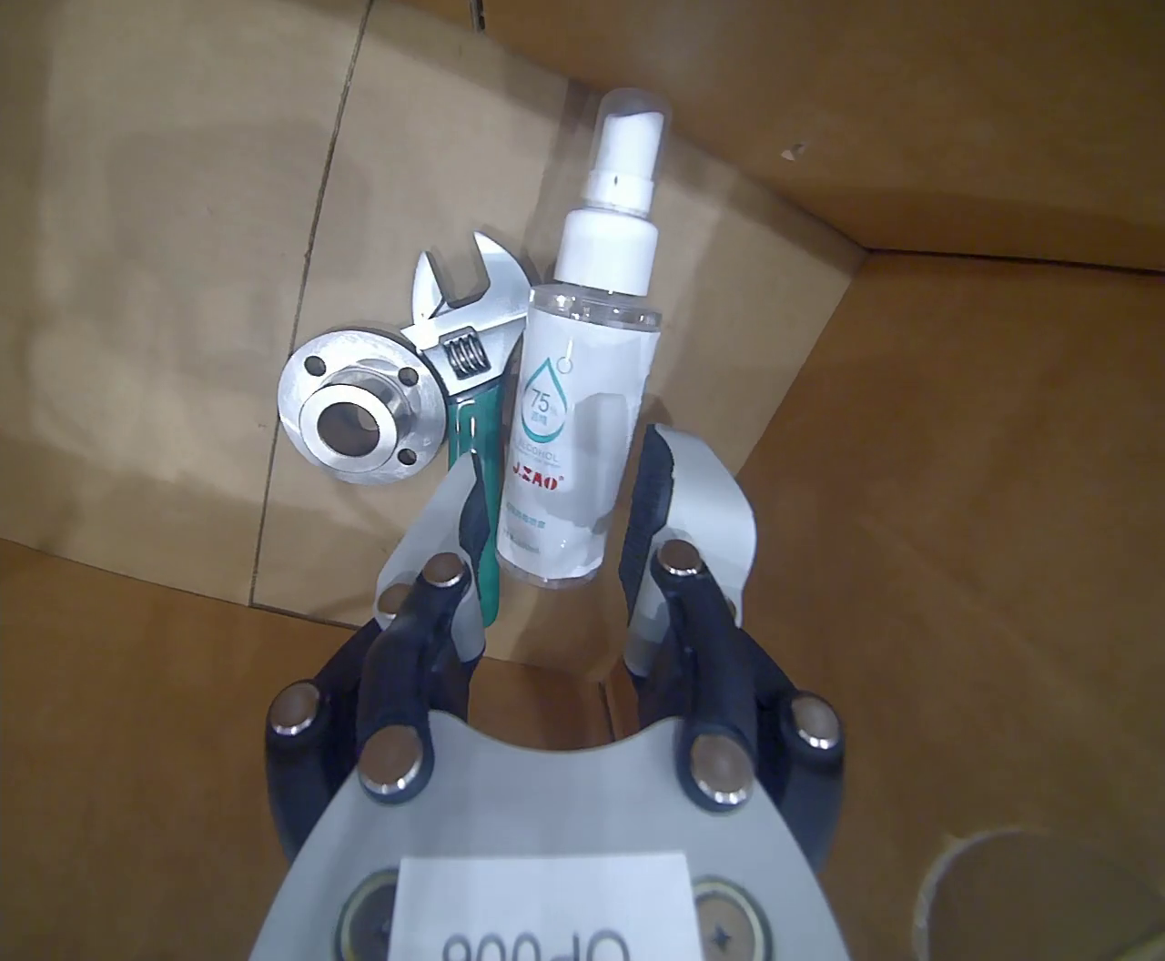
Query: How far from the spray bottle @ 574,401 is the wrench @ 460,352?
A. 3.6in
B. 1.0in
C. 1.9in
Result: C.
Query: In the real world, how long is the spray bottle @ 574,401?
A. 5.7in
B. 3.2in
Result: A.
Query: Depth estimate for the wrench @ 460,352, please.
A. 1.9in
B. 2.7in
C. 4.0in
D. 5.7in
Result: D.
